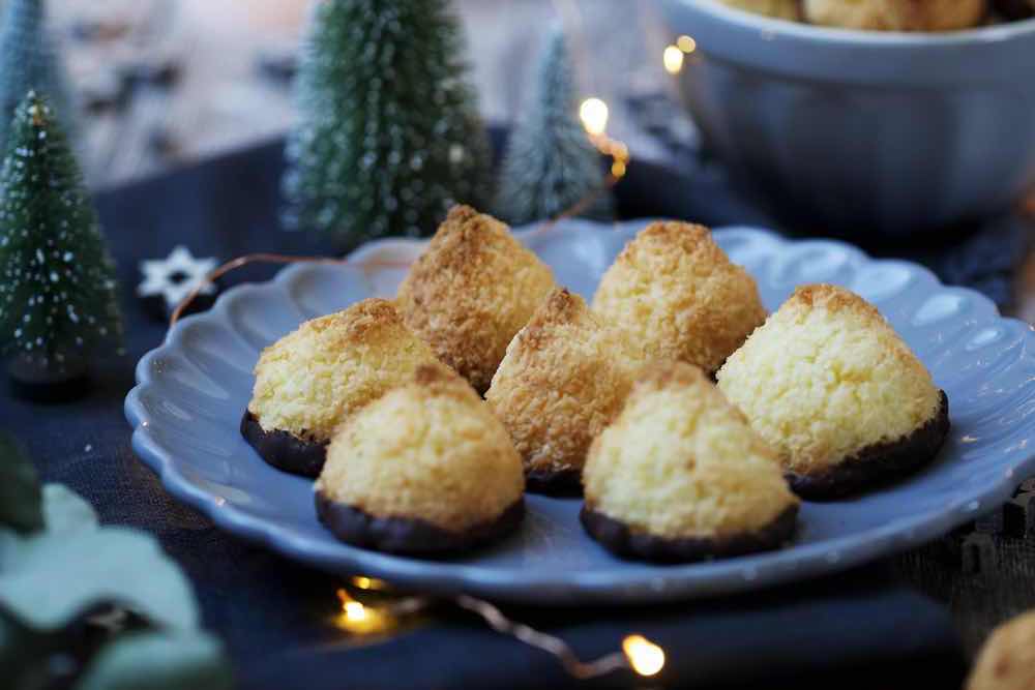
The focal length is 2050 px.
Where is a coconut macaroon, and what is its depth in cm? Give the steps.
Location: (836, 394)
Edges: (758, 330), (923, 462)
Apparent span = sqrt((923 - 758)^2 + (462 - 330)^2) = 211 px
True span: about 4.7 cm
Distance from the camera = focal length * true span / apparent span = 2050 * 4.7 / 211 = 45.7 cm
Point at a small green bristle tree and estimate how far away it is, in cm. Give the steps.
Location: (552, 151)
Edges: (548, 217), (558, 29)
Apparent span = sqrt((558 - 548)^2 + (217 - 29)^2) = 188 px
True span: about 5.9 cm
Distance from the camera = focal length * true span / apparent span = 2050 * 5.9 / 188 = 64.3 cm
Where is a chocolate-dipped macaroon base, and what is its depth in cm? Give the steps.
Location: (684, 545)
Edges: (587, 531), (788, 539)
Apparent span = sqrt((788 - 587)^2 + (539 - 531)^2) = 201 px
True span: about 4.1 cm
Distance from the camera = focal length * true span / apparent span = 2050 * 4.1 / 201 = 41.8 cm
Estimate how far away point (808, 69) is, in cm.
59.1
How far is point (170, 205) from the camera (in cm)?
65.9
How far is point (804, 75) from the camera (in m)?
0.593
